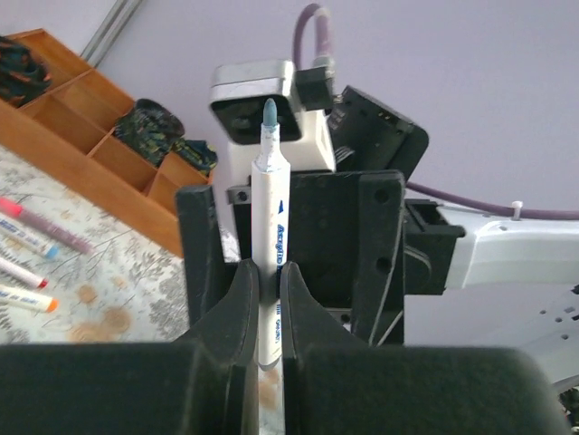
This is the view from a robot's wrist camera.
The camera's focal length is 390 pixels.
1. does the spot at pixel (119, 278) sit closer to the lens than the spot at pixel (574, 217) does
No.
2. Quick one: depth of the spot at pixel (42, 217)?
Maybe 0.408m.
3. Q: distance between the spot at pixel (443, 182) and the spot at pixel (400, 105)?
It's about 0.152m.
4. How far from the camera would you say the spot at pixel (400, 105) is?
It's about 0.672m away.
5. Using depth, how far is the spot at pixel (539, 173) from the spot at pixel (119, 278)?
I'd say 0.650m.
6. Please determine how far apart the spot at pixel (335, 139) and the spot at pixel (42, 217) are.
Looks like 0.330m.
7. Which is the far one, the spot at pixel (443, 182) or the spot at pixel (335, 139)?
The spot at pixel (443, 182), by depth.
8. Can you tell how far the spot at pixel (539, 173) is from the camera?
I'd say 0.641m.
